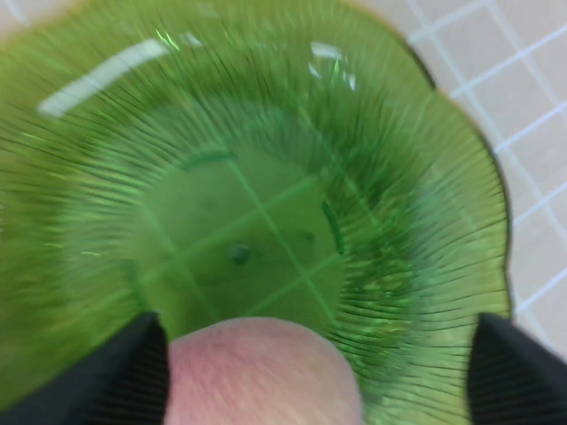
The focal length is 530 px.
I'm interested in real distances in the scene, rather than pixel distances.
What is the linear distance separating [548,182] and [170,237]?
0.697 feet

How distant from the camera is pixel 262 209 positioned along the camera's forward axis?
0.851 ft

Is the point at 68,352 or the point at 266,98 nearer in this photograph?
the point at 68,352

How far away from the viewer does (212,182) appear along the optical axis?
257mm

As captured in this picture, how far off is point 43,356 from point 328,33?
0.190 m

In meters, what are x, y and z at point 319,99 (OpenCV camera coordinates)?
(0.018, -0.058, 0.274)

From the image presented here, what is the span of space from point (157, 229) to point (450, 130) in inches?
5.76

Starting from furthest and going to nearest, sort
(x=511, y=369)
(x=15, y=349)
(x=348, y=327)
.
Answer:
(x=348, y=327), (x=15, y=349), (x=511, y=369)

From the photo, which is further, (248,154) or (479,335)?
(248,154)

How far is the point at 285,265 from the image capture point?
256 mm

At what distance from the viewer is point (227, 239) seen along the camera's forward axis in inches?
9.95

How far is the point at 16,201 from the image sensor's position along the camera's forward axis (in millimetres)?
227

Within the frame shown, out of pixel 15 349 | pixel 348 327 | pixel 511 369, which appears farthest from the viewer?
pixel 348 327

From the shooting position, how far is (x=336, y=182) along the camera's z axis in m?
0.270

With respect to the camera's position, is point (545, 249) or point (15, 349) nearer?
point (15, 349)

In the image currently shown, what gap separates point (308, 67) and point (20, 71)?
0.424ft

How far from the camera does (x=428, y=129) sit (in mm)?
259

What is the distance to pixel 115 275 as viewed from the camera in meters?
0.238

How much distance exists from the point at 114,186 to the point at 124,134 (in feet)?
0.081

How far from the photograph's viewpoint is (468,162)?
25.4cm

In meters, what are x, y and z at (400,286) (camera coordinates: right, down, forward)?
(0.058, 0.037, 0.260)

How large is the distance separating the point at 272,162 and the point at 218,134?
0.029 meters

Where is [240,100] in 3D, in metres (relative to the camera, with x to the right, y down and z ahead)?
(-0.021, -0.056, 0.268)
